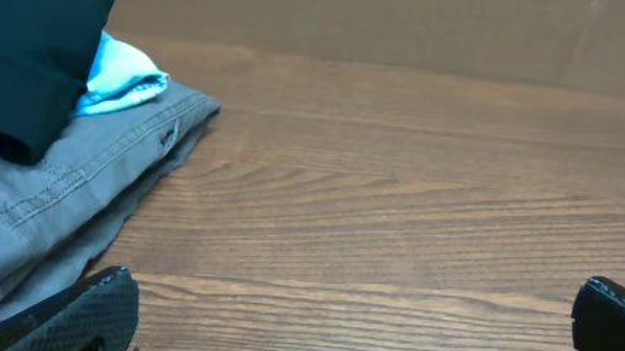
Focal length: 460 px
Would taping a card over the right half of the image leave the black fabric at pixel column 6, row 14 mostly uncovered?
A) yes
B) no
A

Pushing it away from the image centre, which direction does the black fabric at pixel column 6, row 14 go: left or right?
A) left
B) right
A

